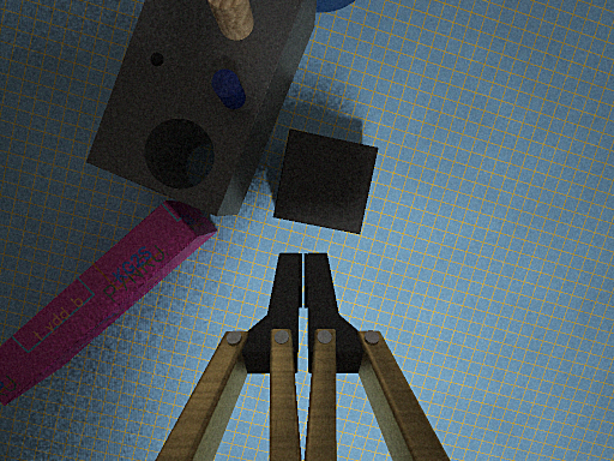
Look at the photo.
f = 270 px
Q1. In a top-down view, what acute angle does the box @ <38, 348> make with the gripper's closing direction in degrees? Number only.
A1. 41

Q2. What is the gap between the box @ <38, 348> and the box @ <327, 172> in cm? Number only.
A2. 5

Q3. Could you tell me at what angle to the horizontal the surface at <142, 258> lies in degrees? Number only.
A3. 0

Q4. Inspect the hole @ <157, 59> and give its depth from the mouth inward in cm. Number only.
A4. 1

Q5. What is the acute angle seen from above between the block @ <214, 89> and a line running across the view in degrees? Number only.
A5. 67

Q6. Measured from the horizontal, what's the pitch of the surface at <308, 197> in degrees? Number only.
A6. 0

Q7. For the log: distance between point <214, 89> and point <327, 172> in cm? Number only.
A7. 8

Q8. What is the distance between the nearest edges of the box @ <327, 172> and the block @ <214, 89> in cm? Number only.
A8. 2

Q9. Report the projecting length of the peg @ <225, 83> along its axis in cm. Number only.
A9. 2

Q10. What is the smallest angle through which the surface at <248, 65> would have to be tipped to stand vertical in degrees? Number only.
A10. 90

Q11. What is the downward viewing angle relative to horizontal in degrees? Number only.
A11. 85

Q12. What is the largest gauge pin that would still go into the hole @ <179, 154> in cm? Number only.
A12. 4

